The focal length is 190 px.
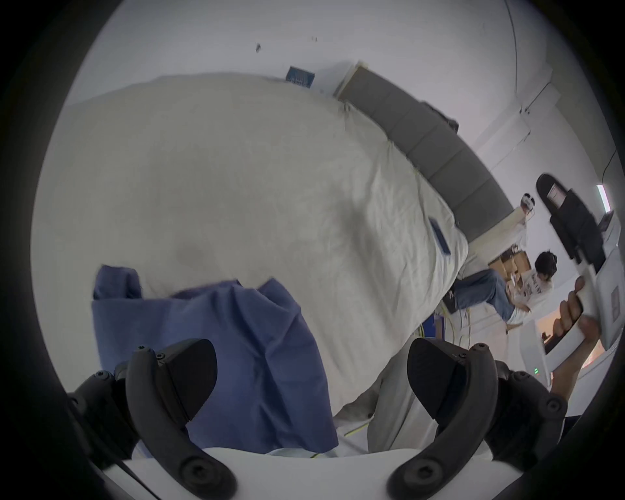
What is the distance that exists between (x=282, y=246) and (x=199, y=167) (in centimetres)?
19.2

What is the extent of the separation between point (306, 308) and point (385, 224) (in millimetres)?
287

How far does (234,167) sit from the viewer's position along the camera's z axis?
0.910ft

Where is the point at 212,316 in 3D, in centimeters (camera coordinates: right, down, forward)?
(-10.3, 6.7, 16.4)

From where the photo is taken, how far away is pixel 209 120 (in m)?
0.30

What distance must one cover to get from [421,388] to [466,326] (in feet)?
6.89

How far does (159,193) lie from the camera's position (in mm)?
192

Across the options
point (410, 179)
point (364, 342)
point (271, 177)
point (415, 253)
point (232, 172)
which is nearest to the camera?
point (364, 342)

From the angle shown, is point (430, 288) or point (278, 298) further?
point (430, 288)

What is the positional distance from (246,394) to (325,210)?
0.31 metres

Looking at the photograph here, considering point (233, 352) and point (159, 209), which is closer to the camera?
point (233, 352)

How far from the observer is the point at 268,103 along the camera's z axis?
45.8 centimetres

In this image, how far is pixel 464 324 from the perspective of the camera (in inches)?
52.20

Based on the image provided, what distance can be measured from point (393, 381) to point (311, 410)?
0.24 meters

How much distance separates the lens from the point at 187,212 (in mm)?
205

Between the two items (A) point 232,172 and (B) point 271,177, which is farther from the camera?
(B) point 271,177

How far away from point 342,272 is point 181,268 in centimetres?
22.7

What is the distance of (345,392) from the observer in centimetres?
20.2

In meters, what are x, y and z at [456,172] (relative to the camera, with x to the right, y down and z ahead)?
(0.594, -0.325, 0.569)

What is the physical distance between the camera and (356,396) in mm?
209

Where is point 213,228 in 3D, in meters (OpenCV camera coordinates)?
(-0.130, -0.029, 0.217)

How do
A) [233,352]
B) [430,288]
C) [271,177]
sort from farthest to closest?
[430,288] → [271,177] → [233,352]

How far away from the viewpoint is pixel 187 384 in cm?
5.0
